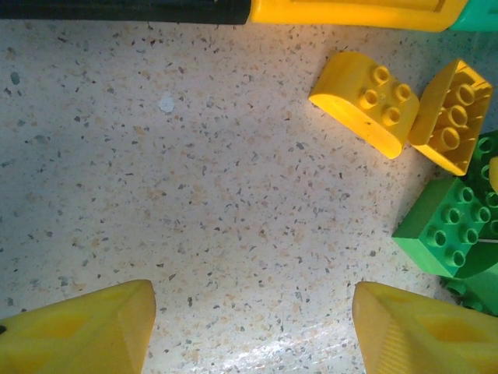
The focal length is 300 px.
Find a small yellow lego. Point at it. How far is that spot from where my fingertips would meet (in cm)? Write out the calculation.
Where the fingertips would meet: at (253, 297), depth ~ 9.3 cm
Small yellow lego: at (356, 89), depth ~ 15.8 cm
Ahead = object depth - fingertip depth = 15.8 - 9.3 = 6.5 cm
Right of the fingertips ~ 5.5 cm
Down from the fingertips ~ -8.5 cm
Distance = sqrt(ahead**2 + right**2 + down**2) = sqrt(6.5**2 + 5.5**2 + (-8.5)**2) = 12.0 cm
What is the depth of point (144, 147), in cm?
14.2
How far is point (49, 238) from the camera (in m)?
0.127
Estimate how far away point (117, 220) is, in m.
0.135
